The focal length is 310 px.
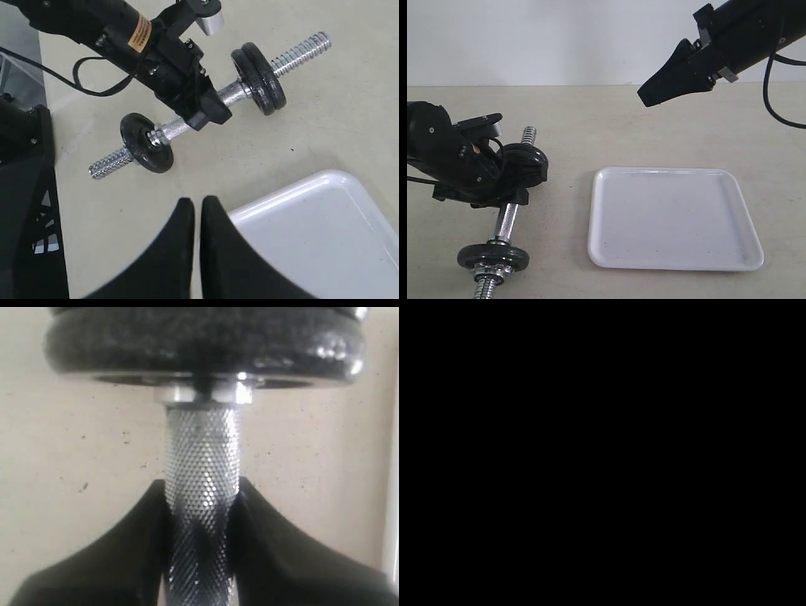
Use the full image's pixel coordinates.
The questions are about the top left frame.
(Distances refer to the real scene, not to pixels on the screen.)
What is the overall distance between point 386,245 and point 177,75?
27.6 centimetres

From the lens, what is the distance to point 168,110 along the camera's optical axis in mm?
499

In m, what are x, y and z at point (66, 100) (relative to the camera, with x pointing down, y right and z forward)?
(-0.069, -0.251, 0.589)

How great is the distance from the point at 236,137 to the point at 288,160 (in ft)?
0.257

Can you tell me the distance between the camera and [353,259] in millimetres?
323

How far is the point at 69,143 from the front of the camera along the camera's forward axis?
1.746 ft

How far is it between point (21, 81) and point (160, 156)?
1.379 metres

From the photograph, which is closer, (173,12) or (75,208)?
(173,12)

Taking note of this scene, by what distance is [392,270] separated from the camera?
307mm

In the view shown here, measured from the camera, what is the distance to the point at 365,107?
0.397 metres

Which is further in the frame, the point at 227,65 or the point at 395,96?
the point at 227,65

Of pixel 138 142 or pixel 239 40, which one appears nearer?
pixel 138 142

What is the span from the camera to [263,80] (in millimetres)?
310

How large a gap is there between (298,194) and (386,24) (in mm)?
288

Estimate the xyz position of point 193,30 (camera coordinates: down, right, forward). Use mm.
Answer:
(-198, -10, 573)

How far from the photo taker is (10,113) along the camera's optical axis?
1.452 feet

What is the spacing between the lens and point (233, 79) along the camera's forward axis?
0.489m
